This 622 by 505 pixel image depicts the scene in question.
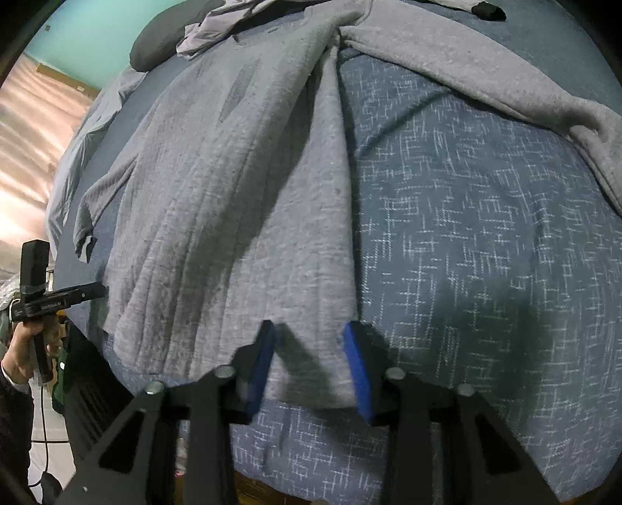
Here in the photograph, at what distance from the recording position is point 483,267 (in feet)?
0.349

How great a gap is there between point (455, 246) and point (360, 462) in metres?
0.138

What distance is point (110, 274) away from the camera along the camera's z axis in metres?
0.262

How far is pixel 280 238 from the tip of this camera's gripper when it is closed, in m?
0.064

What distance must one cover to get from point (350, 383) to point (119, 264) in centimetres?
31.6

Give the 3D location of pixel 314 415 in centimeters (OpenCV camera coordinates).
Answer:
(0.3, 8.7, 12.1)

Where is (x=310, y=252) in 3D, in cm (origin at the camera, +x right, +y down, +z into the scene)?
(0.1, -0.8, 13.8)

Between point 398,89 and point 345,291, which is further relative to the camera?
point 398,89

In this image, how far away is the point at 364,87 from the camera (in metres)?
0.177

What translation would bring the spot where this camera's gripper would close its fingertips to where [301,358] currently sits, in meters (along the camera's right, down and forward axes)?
(-0.005, 0.014, -0.003)

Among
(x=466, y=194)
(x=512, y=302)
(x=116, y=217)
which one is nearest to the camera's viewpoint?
(x=512, y=302)

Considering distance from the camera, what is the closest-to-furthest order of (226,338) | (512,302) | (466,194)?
(512,302), (466,194), (226,338)

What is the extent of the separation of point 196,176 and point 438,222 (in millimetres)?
160

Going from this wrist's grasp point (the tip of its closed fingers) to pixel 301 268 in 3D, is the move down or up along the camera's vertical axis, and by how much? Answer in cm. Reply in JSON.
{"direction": "up", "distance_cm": 3.6}

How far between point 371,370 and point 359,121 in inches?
7.18

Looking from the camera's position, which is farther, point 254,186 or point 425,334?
point 254,186

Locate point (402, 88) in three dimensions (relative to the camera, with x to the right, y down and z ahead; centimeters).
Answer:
(8.5, -16.3, 16.1)

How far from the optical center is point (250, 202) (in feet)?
0.517

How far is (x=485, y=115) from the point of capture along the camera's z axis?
0.124 m

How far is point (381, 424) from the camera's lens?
0.208 ft

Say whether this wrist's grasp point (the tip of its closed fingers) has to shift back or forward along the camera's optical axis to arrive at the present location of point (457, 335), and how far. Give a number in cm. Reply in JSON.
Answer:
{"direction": "back", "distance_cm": 2.6}

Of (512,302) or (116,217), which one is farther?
(116,217)

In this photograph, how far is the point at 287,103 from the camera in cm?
15.4

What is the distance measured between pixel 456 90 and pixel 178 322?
30.0cm

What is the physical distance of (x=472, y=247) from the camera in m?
0.113

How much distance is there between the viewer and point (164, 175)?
249 millimetres

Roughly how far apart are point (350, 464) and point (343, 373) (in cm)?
6.3
